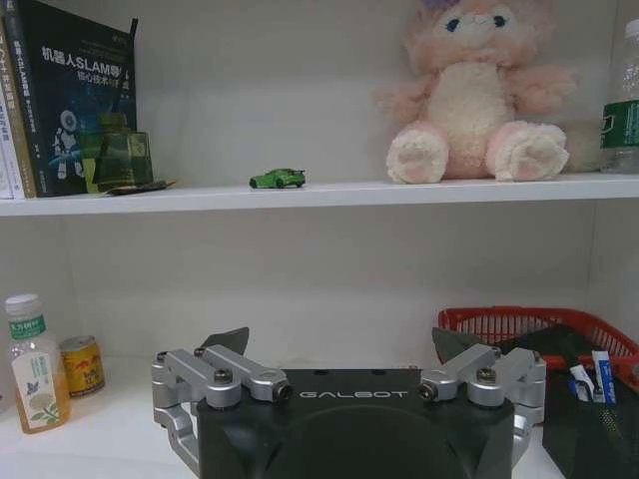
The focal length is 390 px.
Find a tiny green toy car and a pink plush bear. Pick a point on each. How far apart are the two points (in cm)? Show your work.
Tiny green toy car: at (281, 179), depth ≈ 49.0 cm
Pink plush bear: at (471, 47), depth ≈ 50.0 cm
Gap across the image ≈ 29.7 cm
Depth gap = 50.0 - 49.0 = 1.0 cm
Distance = √(gap across the image² + depth gap²) = √(29.7² + 1.0²) = 29.7 cm
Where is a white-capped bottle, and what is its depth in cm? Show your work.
Pixel: (43, 401)
Edges: (24, 294), (47, 428)
Apparent size = √((47 - 24)² + (428 - 294)²) = 136 px
Real size ≈ 20.5 cm
Depth = focal length · real size / apparent size = 390 · 20.5 / 136 = 58.8 cm
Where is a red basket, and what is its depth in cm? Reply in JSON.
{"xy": [502, 323], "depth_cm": 67.7}
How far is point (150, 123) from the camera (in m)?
0.70
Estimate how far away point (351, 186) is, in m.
0.51
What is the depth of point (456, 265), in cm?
67.7
